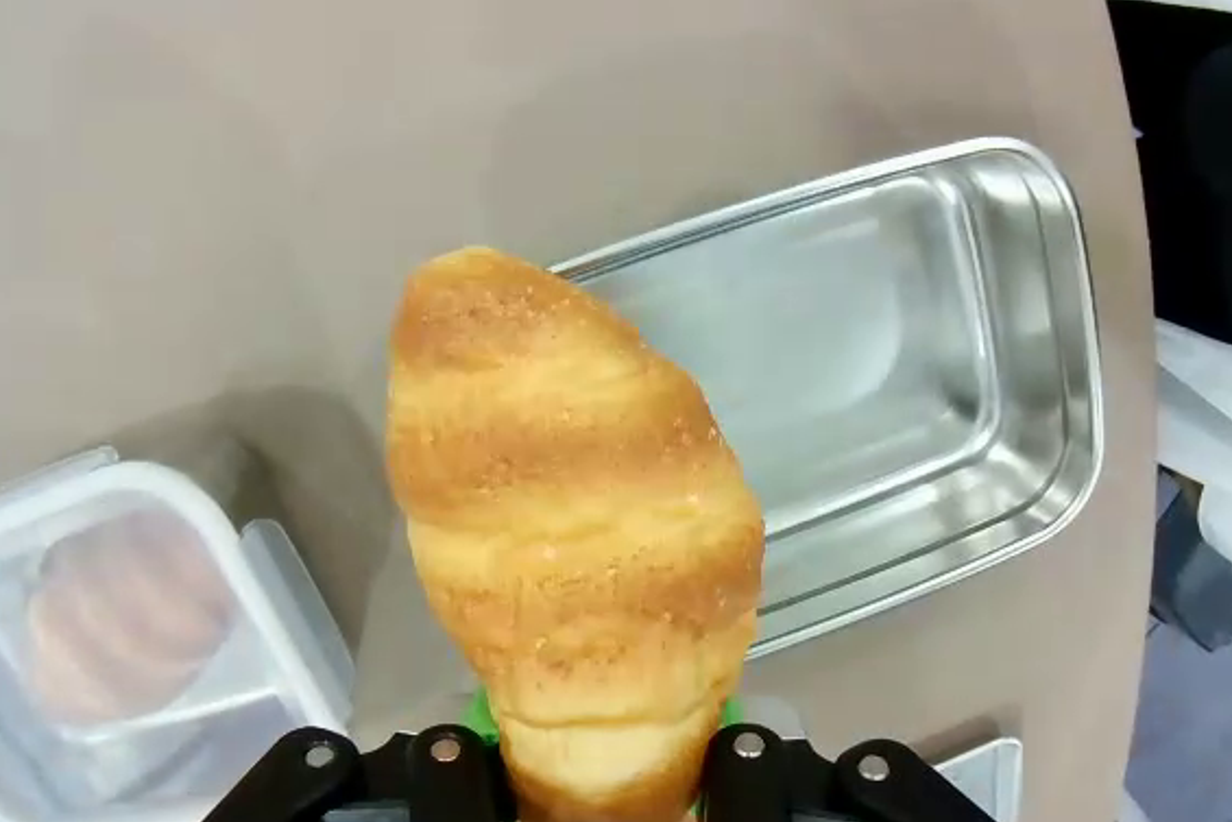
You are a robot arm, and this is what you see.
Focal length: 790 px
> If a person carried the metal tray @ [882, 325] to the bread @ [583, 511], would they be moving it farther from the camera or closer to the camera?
closer
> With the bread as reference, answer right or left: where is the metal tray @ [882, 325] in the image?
right
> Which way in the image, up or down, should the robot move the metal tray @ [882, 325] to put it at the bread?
down
